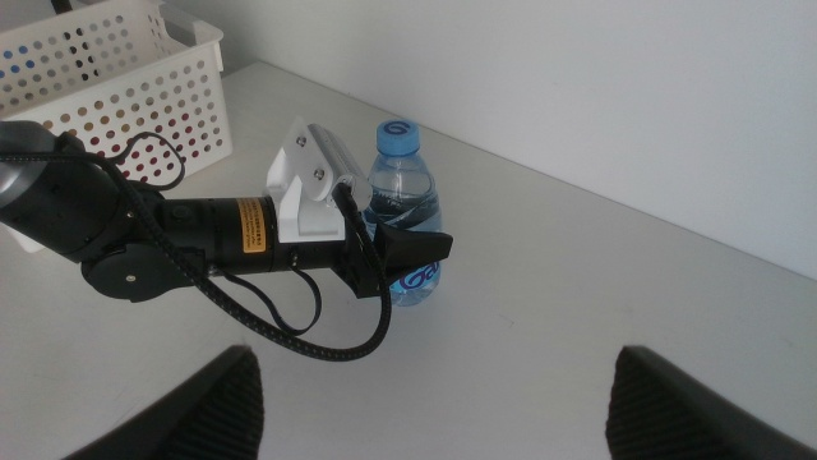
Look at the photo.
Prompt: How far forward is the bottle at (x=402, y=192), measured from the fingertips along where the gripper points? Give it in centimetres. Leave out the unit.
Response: 31.3

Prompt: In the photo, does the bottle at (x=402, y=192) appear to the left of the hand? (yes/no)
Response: Yes.

